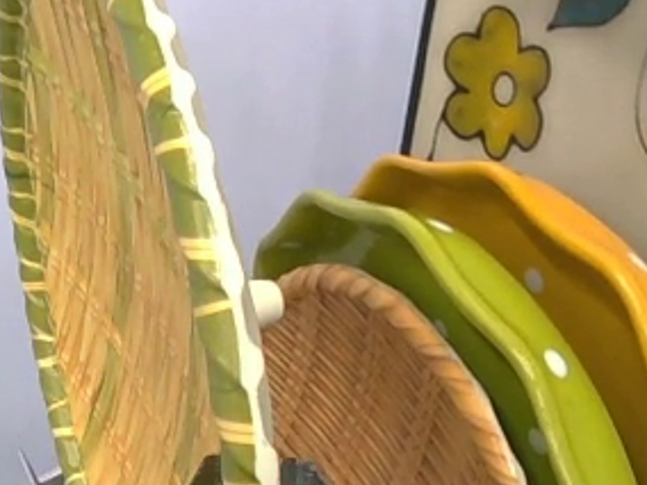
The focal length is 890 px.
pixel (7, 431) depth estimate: 52.9 centimetres.
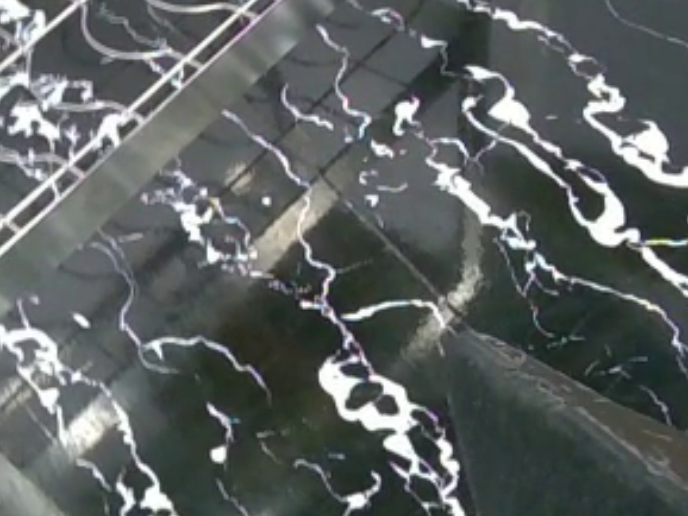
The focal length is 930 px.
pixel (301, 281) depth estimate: 41.2 centimetres.
